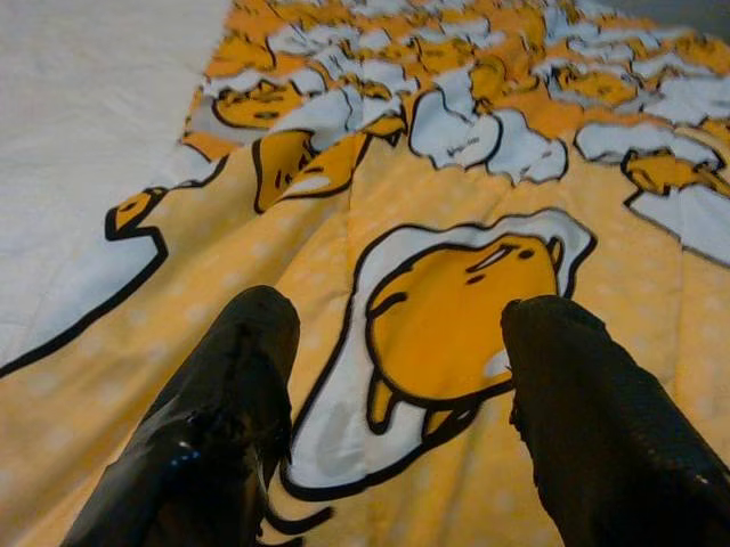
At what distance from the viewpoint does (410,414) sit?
0.248 metres

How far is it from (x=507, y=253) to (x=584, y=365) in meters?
0.273

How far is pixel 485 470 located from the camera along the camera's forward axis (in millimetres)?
237

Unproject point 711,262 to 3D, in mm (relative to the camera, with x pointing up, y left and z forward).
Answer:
(8, -259, 346)

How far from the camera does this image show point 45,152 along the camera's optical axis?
1.505 feet

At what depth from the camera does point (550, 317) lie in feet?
0.295

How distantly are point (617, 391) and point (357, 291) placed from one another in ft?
0.769

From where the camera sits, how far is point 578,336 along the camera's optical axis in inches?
3.14

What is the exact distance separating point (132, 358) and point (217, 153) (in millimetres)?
231

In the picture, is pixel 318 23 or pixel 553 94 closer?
pixel 553 94

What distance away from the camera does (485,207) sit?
37.5 centimetres

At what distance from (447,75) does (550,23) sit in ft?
1.405

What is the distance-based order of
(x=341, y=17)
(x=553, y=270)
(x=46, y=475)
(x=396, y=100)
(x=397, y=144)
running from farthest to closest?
(x=341, y=17) → (x=396, y=100) → (x=397, y=144) → (x=553, y=270) → (x=46, y=475)

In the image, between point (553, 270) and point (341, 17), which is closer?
point (553, 270)

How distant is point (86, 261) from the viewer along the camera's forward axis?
0.254 metres

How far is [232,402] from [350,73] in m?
0.605

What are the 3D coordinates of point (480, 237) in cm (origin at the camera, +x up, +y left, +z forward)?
(2.7, -8.6, 34.7)

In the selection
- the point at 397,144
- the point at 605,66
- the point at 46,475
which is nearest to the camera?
the point at 46,475

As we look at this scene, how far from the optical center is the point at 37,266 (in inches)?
13.29

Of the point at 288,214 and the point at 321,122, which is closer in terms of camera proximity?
the point at 288,214

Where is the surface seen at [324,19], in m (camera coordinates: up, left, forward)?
(0.469, 0.076, 0.851)

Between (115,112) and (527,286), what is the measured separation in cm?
49.8

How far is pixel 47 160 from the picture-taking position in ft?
1.468
